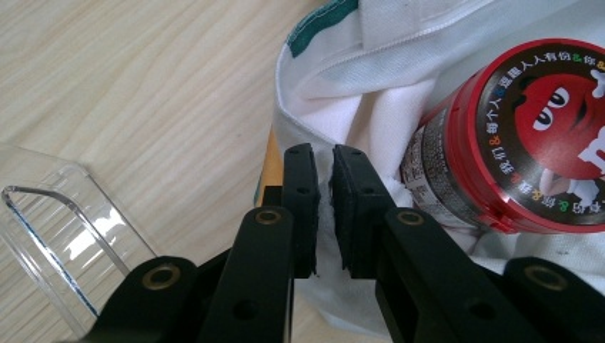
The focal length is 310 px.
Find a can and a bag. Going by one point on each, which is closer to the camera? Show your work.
Can: pixel (502, 167), depth ≈ 9.5 cm
Bag: pixel (377, 56), depth ≈ 11.7 cm
Depths: 9.5 < 11.7
Answer: can
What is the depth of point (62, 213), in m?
0.169
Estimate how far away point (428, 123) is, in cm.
12.3
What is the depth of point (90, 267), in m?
0.164
